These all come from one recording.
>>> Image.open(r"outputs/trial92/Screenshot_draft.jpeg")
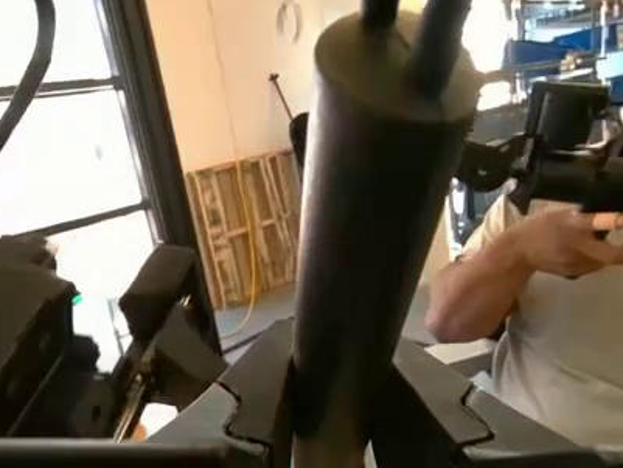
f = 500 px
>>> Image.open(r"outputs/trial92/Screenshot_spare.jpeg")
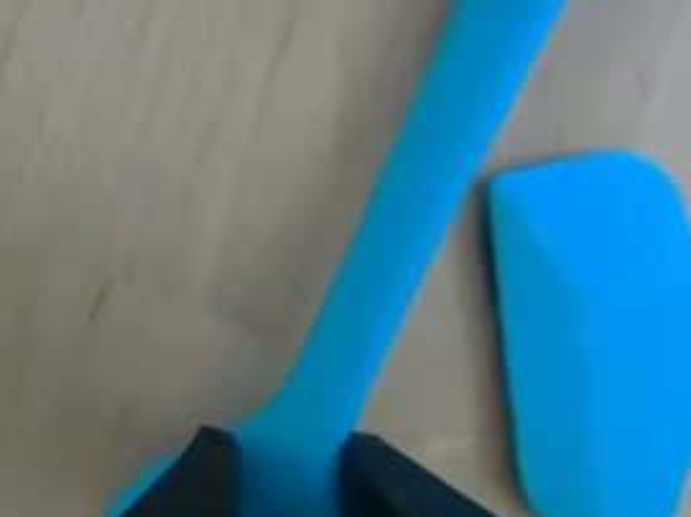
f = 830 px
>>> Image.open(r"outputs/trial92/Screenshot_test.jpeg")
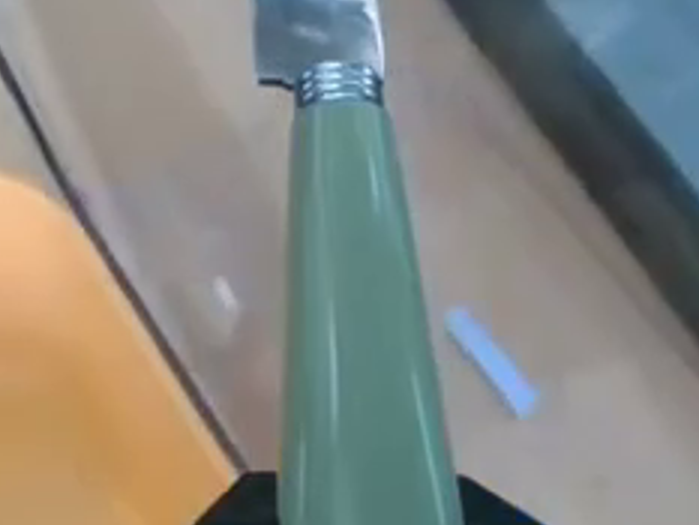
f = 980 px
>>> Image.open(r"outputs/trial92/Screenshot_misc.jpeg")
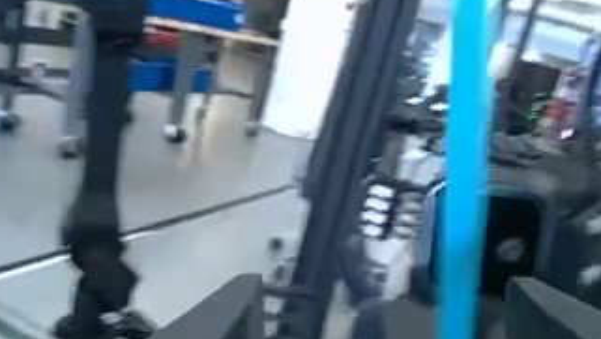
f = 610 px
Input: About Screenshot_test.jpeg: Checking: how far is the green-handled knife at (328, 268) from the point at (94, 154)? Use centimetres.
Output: ~23.0 cm
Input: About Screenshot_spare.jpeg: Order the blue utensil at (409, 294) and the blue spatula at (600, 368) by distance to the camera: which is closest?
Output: The blue utensil is closest.
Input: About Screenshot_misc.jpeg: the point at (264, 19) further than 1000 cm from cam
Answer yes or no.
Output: no
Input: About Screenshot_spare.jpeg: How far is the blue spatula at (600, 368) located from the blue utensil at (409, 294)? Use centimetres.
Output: 3.9 cm
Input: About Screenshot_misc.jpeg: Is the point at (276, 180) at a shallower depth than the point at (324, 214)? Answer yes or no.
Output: no
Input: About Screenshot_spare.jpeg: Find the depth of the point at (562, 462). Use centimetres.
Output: Roughly 13.0 cm from the viewpoint.
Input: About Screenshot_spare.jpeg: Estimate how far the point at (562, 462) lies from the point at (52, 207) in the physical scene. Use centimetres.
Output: approx 8.6 cm
